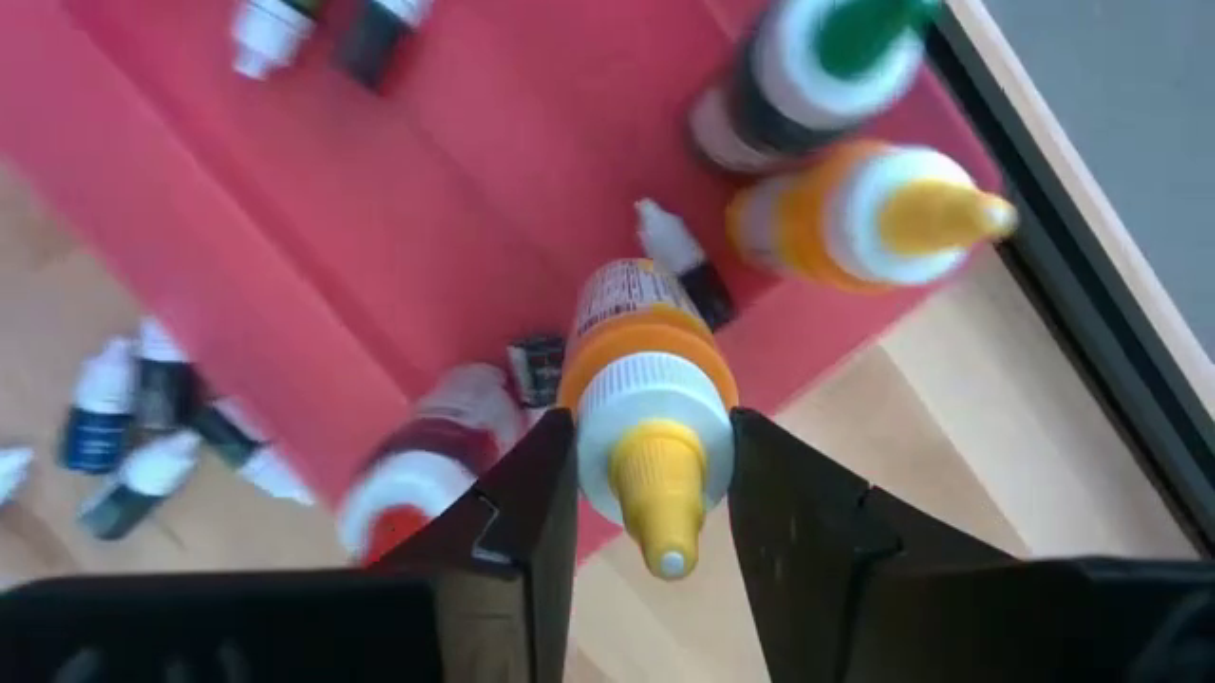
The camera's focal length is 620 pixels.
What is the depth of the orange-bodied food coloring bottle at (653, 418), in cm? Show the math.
Actual span ~ 2.6 cm
Opposite edges: (571, 414), (730, 423)
Apparent span = sqrt((730 - 571)**2 + (423 - 414)**2) = 159 px
Distance from the camera = focal length * actual span / apparent span = 620 * 2.6 / 159 = 10.1 cm
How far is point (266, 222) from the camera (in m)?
0.217
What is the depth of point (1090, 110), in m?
0.221
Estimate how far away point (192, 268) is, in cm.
22.0
